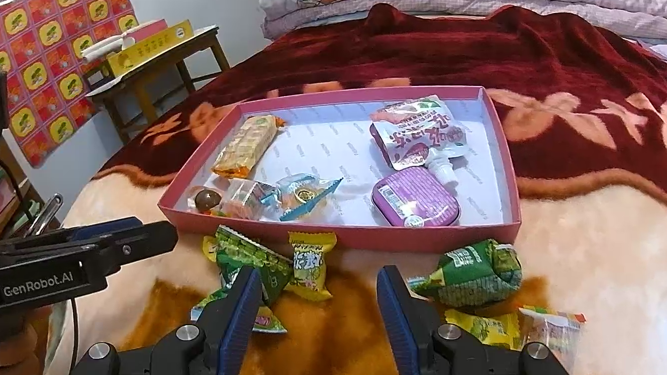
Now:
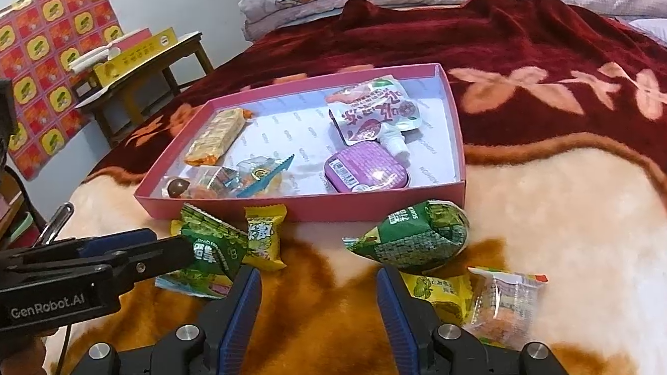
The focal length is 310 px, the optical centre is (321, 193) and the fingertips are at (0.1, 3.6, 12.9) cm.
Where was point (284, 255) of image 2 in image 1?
[330, 284]
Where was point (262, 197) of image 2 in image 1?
[309, 222]
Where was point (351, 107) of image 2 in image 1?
[398, 129]
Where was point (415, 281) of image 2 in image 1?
[471, 322]
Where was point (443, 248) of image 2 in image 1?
[502, 291]
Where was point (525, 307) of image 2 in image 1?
[569, 349]
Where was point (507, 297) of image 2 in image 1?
[555, 339]
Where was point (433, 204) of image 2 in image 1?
[498, 249]
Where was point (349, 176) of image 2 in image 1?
[400, 205]
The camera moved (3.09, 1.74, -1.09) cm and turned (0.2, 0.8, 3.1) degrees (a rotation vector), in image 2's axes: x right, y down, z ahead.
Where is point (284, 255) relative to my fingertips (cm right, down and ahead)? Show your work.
Same point in image 1: (330, 284)
Lens distortion: small
With the camera's turn undone = (330, 284) rotated by (-0.2, -0.8, -3.1) degrees = (331, 285)
Parallax in x = 331 − 284 = 47 px
Pixels from centre = 331 − 321 = 10 px
Depth = (focal length × move right − pixels from centre × move ahead) ÷ parallax = (310 × 3.09 − 10 × (-1.09)) ÷ 47 = (957.9 − (-10.9)) ÷ 47 = 968.8 ÷ 47 = 20.6 cm
Right of the camera = (x − centre x) × depth ÷ focal length = (284 − 321) × 20.6 ÷ 310 = -2.5 cm
Down from the camera = (y − centre y) × depth ÷ focal length = (255 − 193) × 20.6 ÷ 310 = 4.1 cm
Offset = (right, down, depth) − fingertips = (-2.5, 4.1, 20.6) − (0.1, 3.6, 12.9) = (-2.6, 0.5, 7.7) cm
Between the fingers? no
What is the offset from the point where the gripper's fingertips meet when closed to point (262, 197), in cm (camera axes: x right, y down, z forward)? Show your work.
Same point in image 1: (309, 222)
Lens distortion: small
With the camera's turn undone = (309, 222) rotated by (-0.2, -0.8, -3.1) degrees = (306, 224)
Parallax in x = 306 − 262 = 44 px
Pixels from centre = 306 − 321 = -15 px
Depth = (focal length × move right − pixels from centre × move ahead) ÷ parallax = (310 × 3.09 − (-15) × (-1.09)) ÷ 44 = (957.9 − 16.35) ÷ 44 = 941.55 ÷ 44 = 21.4 cm
Right of the camera = (x − centre x) × depth ÷ focal length = (262 − 321) × 21.4 ÷ 310 = -4.1 cm
Down from the camera = (y − centre y) × depth ÷ focal length = (197 − 193) × 21.4 ÷ 310 = 0.3 cm
Offset = (right, down, depth) − fingertips = (-4.1, 0.3, 21.4) − (0.1, 3.6, 12.9) = (-4.2, -3.3, 8.5) cm
Between the fingers? no
